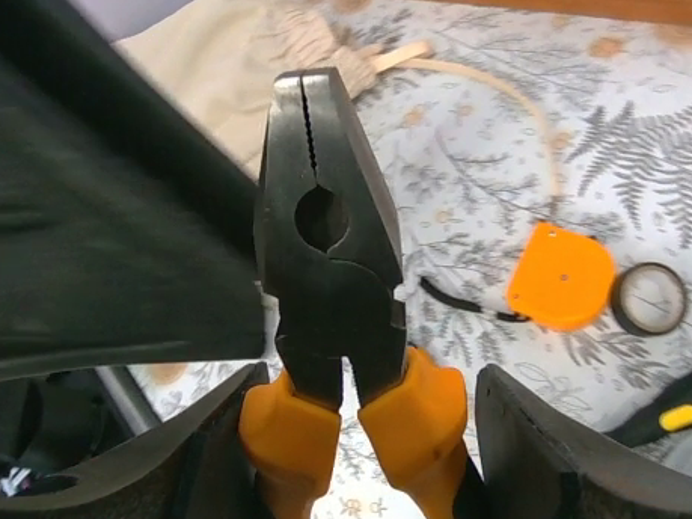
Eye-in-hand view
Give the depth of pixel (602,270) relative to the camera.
Looks like 33.7 centimeters.
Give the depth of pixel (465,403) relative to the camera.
Looks like 11.1 centimeters.
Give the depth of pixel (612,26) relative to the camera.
Looks like 42.8 centimeters.
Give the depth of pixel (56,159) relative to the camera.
Looks like 7.9 centimeters.
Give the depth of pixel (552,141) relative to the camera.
Looks like 40.8 centimeters.
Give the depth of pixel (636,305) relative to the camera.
Looks like 34.0 centimeters.
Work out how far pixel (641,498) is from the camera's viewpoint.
Somewhere near 6.2 centimeters.
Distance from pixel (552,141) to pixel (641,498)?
I'd say 37.9 centimeters.
